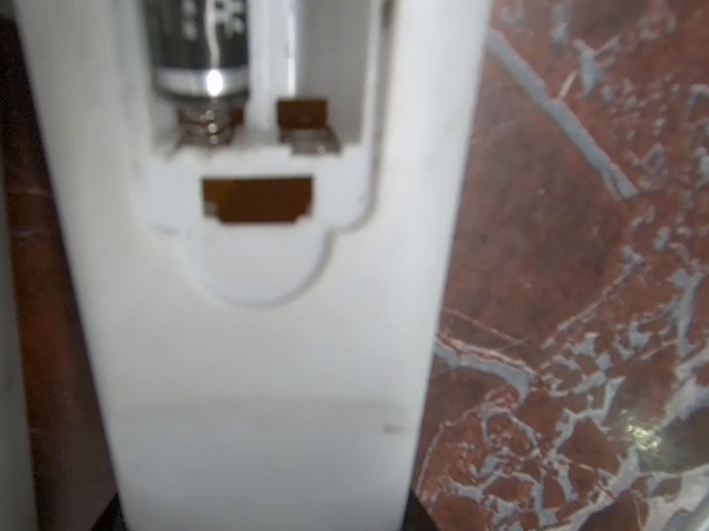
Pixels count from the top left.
> At what distance from the camera does pixel (703, 509) appear?
a. 24.6 cm
b. 14.7 cm
c. 8.7 cm
d. 41.4 cm
b
> For the log: distance between pixel (569, 380) and pixel (705, 275)?
a. 5.8 cm
b. 10.7 cm
c. 3.1 cm
c
> distance from camera to pixel (569, 380)?
a. 10.8 cm
b. 17.6 cm
a
> From where this photo was taken, how far away is pixel (671, 387)?
a. 11.8 cm
b. 19.9 cm
c. 4.2 cm
d. 7.0 cm
a
> Is pixel (679, 213) more distant from the camera than 4.1 cm?
a. No
b. Yes
b
> Range to pixel (563, 208)?
a. 4.1 cm
b. 8.8 cm
b
> Work out how far pixel (705, 275) is from the camera's viewpoint.
a. 2.6 cm
b. 5.2 cm
c. 10.5 cm
c
> Can you tell how far pixel (48, 206) is from the camera?
a. 6.0 cm
b. 10.2 cm
a
